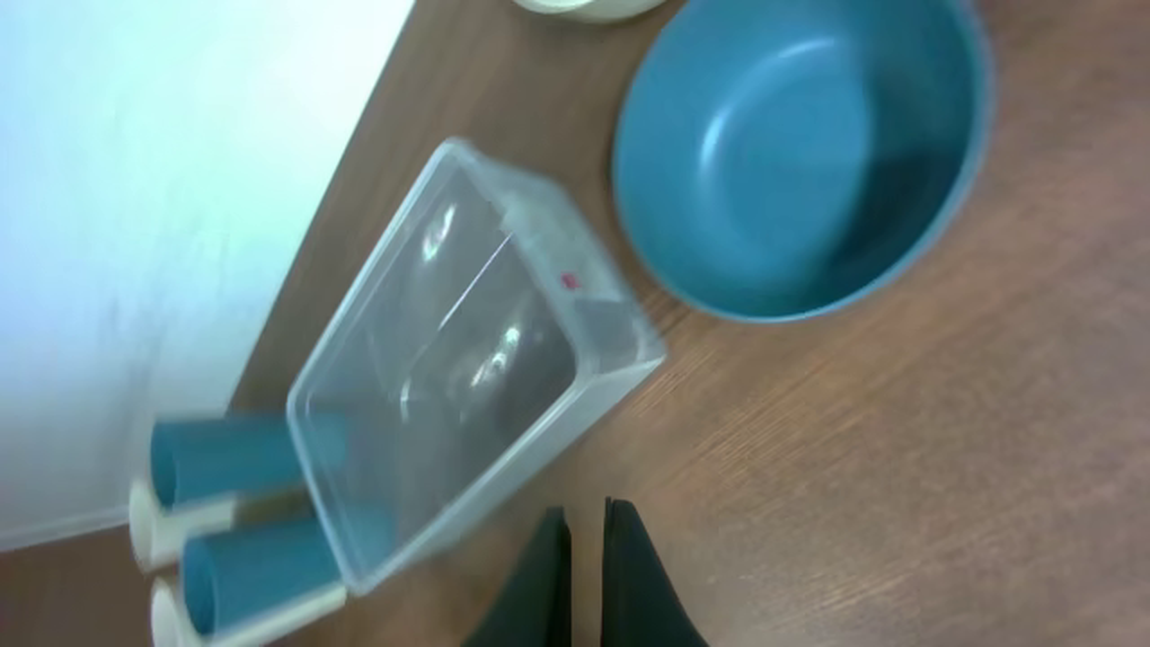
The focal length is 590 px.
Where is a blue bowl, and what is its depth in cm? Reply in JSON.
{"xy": [804, 123], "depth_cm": 31.6}
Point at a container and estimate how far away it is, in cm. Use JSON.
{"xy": [489, 342], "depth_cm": 49.2}
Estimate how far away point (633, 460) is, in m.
0.40
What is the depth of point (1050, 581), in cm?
25.4
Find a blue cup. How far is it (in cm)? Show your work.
Pixel: (257, 567)
Edges: (247, 529), (267, 611)
Size in the image = √((267 − 247)² + (611 − 529)²) = 84 px
Physical size ≈ 7.1 cm
Distance from the camera = focal length × physical size ÷ size in the image = 590 × 7.1 ÷ 84 = 49.9 cm
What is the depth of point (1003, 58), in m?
0.26
